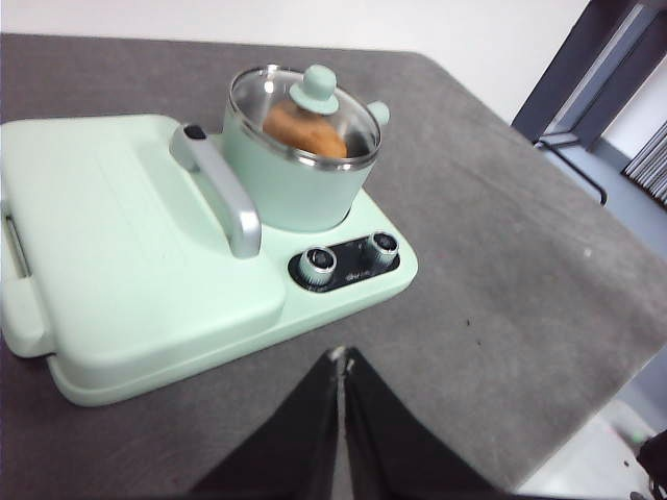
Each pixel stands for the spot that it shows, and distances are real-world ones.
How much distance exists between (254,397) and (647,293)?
65.3 centimetres

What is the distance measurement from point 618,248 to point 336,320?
0.600m

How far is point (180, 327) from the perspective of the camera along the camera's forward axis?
328mm

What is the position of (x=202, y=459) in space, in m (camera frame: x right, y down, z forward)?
(-0.104, 0.157, 0.357)

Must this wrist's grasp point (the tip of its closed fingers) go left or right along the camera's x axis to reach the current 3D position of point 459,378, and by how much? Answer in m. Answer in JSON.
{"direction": "right", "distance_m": 0.122}

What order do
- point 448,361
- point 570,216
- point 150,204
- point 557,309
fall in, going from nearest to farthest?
point 150,204, point 448,361, point 557,309, point 570,216

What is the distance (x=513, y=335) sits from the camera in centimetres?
57.1

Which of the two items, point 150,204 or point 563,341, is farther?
point 563,341

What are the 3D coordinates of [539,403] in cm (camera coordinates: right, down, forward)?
(21.3, 16.5, 51.2)

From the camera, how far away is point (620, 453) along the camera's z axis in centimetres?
51.9

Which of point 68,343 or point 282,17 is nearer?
point 68,343

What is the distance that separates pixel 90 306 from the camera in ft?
1.029

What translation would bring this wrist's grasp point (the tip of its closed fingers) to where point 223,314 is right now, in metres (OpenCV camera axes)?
(-0.087, 0.017, 0.224)

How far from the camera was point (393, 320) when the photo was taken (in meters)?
0.520

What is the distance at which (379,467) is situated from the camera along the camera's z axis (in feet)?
0.238

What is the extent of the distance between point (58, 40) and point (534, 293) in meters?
0.740

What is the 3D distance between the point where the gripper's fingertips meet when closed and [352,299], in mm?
323

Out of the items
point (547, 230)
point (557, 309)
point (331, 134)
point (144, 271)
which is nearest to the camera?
point (144, 271)

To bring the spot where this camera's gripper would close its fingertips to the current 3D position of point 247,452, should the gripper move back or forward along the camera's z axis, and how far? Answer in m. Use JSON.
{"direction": "back", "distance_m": 0.047}

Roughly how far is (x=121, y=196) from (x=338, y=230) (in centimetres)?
21.0

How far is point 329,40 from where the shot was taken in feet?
3.174

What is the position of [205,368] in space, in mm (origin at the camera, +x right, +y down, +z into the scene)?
(-107, 93, 374)

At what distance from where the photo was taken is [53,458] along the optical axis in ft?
1.066

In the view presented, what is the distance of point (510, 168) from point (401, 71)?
32.7cm

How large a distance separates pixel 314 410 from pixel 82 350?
0.854ft

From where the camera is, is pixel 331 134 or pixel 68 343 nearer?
pixel 68 343

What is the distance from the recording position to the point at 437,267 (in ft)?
2.004
